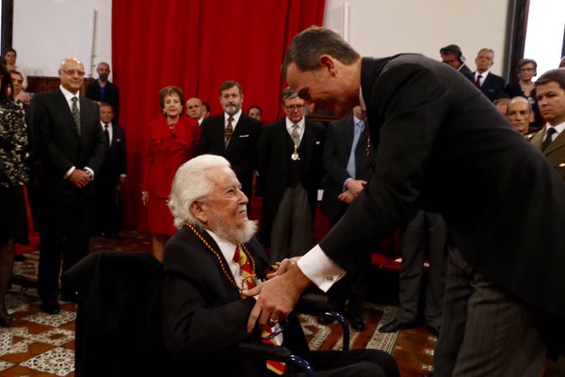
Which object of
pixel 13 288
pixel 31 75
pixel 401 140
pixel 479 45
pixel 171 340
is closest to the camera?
pixel 401 140

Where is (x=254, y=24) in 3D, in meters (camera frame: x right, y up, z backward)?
(-0.33, 1.97, -6.39)

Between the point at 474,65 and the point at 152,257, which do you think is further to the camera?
the point at 474,65

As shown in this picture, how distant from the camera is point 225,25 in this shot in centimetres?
657

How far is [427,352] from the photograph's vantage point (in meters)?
3.19

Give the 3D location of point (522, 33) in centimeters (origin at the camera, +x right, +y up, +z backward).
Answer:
(247, 160, -551)

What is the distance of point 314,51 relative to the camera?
52.9 inches

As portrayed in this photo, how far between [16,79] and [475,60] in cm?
464

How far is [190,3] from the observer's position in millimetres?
6621

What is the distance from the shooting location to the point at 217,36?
6613 millimetres

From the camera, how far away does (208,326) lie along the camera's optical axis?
1463 mm

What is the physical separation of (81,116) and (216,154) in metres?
1.03

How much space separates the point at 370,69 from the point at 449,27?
192 inches

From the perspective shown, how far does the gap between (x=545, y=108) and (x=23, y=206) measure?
9.96ft

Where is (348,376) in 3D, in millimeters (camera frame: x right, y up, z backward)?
(196, -555, -1576)

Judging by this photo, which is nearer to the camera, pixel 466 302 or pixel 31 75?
pixel 466 302

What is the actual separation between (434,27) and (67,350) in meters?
4.81

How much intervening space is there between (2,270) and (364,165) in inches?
95.4

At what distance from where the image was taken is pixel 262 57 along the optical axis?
637 centimetres

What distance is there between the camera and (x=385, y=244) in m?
4.48

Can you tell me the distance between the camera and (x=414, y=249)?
3582mm

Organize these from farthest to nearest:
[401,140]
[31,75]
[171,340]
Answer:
[31,75] > [171,340] > [401,140]

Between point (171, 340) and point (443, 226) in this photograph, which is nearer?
point (171, 340)
